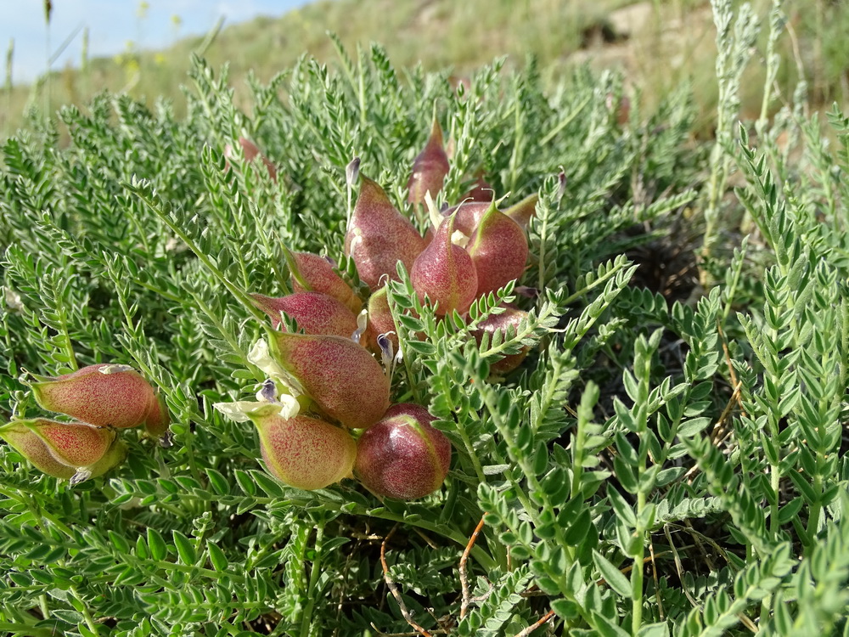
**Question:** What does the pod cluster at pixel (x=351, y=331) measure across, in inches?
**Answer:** 2.0 inches

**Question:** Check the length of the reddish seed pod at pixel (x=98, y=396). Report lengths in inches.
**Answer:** 1.0 inches

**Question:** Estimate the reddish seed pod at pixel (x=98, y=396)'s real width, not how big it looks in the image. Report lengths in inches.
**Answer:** 0.5 inches

